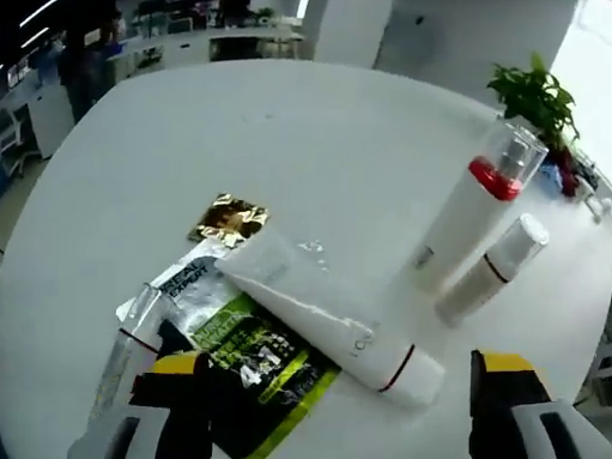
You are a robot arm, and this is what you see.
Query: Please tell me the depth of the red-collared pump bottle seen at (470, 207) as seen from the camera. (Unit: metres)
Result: 0.151
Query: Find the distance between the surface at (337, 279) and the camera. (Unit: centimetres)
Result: 21.5
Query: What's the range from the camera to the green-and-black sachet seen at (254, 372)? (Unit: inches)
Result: 6.0
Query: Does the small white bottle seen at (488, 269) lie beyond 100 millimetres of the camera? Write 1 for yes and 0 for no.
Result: 1
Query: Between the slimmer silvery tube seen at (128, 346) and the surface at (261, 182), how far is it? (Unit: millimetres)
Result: 220
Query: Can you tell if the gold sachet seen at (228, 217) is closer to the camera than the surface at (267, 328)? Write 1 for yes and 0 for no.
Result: 0
